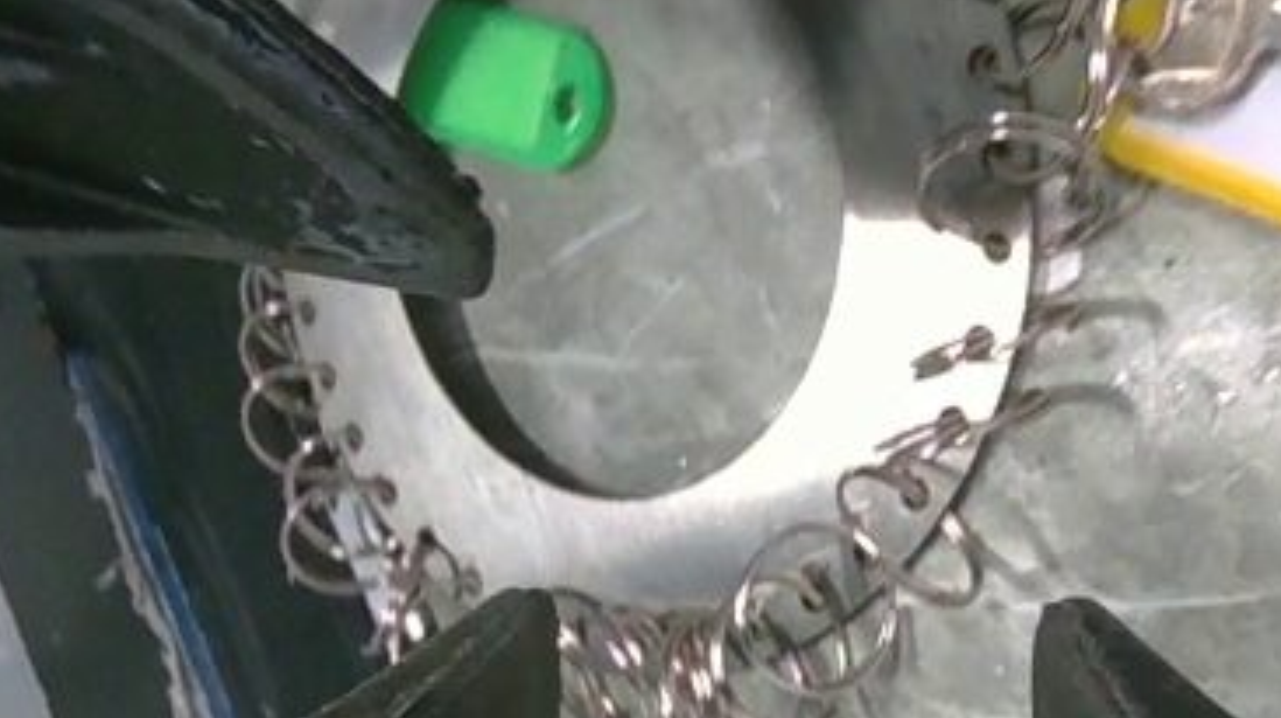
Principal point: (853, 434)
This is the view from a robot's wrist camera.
Prompt: Report x, y, z in cm for the green key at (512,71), relative to the camera, with axes x right, y down, z forward.
Response: (-5.3, -5.6, 23.4)

